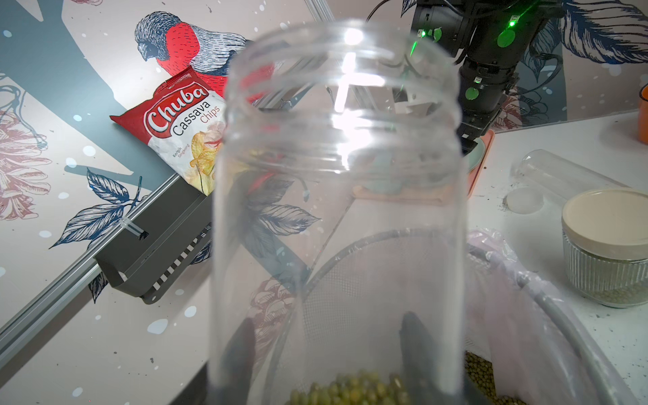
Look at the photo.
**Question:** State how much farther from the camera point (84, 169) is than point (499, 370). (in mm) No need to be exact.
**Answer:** ~176 millimetres

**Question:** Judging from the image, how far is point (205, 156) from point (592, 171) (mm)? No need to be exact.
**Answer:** ~721 millimetres

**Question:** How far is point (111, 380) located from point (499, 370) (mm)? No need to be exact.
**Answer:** ~635 millimetres

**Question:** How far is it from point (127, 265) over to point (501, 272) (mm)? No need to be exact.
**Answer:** ~543 millimetres

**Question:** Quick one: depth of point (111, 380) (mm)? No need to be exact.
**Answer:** ~430 millimetres

